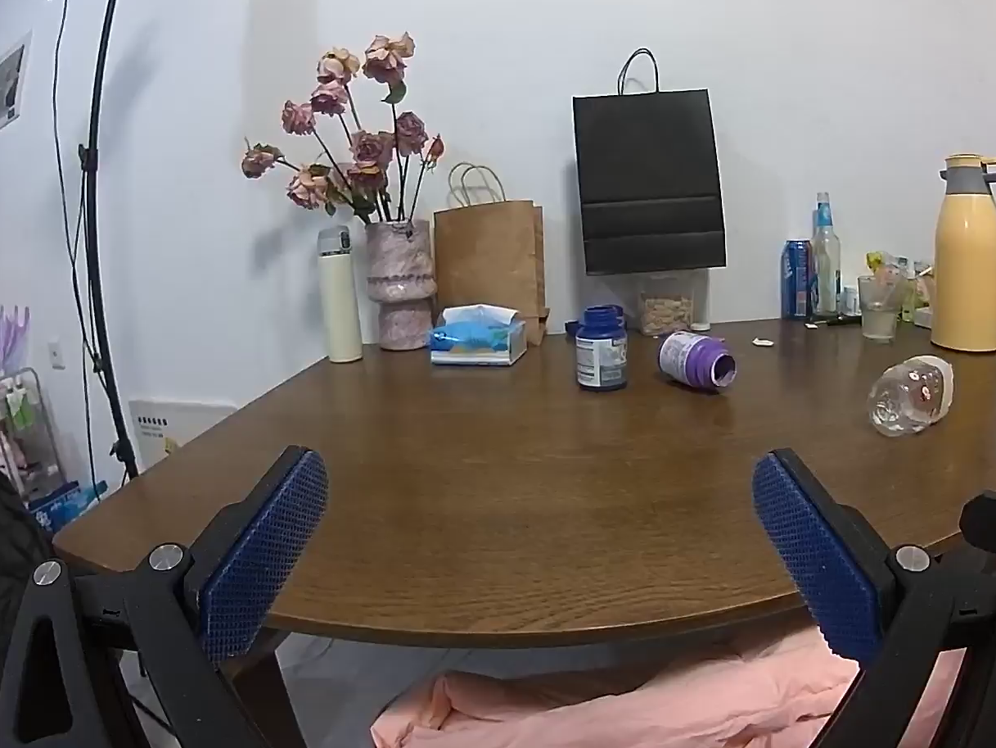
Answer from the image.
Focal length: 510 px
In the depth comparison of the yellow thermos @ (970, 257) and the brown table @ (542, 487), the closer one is the brown table.
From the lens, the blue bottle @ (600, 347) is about 618 millimeters away.
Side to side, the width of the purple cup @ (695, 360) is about 66 millimeters.
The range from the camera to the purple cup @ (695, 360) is 577 millimeters.
